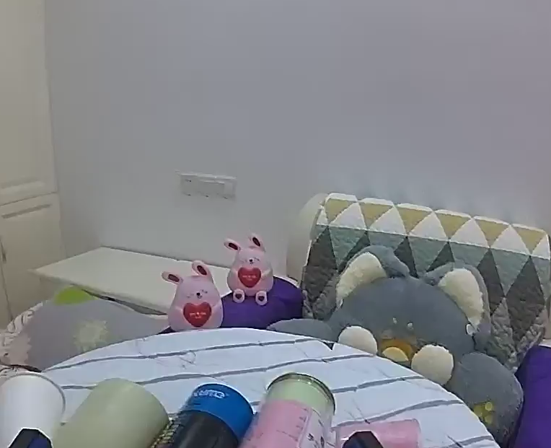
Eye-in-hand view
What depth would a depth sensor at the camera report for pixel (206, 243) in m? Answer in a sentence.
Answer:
From where the picture was taken, pixel (206, 243) is about 1.65 metres away.
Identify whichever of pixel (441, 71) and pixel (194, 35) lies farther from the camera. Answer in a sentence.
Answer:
Of pixel (441, 71) and pixel (194, 35), the one with the larger depth is pixel (194, 35).
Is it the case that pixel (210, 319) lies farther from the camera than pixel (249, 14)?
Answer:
no
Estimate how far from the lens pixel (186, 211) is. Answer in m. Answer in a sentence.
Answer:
Pixel (186, 211) sits 1.67 metres from the camera.
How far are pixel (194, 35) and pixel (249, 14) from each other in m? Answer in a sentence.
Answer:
Pixel (249, 14) lies at a distance from pixel (194, 35) of about 0.23 metres.
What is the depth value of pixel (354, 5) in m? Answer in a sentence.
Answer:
Along the camera's viewing axis, pixel (354, 5) is 1.20 metres out.
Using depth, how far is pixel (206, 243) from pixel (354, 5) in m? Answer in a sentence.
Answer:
In the real scene, pixel (206, 243) and pixel (354, 5) are separated by 0.99 metres, point to point.
